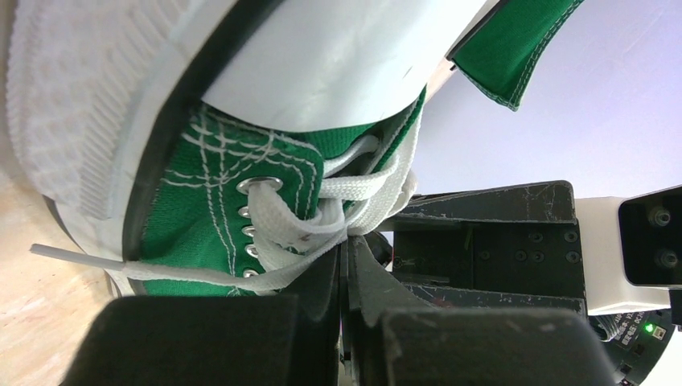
Input: Find the distance between the spot at (62, 338) and the camera. No need to be exact.
Output: 17cm.
Input: what is distance between the spot at (62, 338) and the spot at (35, 368)
No need to be exact.
Output: 3cm.
Input: what depth is the spot at (369, 277) at
No need to be exact.
Output: 10cm.
Input: Using depth, how far is the spot at (613, 337) from the spot at (591, 36)? No need to be exact.
Output: 51cm.
Input: Need the farther of the spot at (591, 36) and the spot at (203, 259) from the camera.
Output: The spot at (591, 36).
Input: If I'm looking through this camera, how far away is the spot at (490, 119)? No need to be exact.
Output: 66cm.
Input: I need the actual distance from the spot at (203, 259) to the spot at (369, 277), not the on-screen one. No need to be exact.
Output: 5cm.
